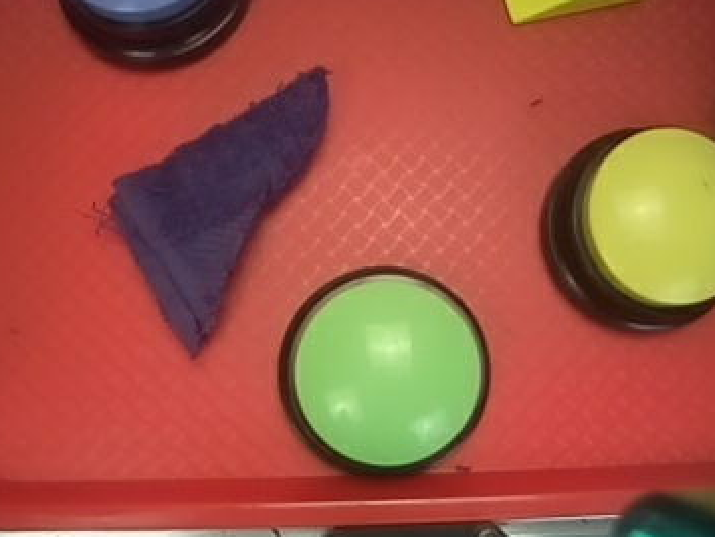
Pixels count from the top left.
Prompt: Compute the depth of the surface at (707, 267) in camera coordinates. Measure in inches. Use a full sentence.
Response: In this image, the depth of the surface at (707, 267) is roughly 10.0 in.

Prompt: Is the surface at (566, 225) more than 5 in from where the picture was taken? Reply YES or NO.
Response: YES.

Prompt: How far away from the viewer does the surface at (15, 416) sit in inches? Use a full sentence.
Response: The distance between the camera and the surface at (15, 416) comes out to 10.8 in.

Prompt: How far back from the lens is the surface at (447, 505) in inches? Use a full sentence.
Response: The distance between the lens and the surface at (447, 505) is 10.2 in.

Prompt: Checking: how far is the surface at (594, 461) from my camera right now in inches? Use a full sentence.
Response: From where the picture was taken, the surface at (594, 461) is about 10.9 in away.

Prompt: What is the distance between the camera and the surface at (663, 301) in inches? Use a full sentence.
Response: The distance between the lens and the surface at (663, 301) is 10.0 in.

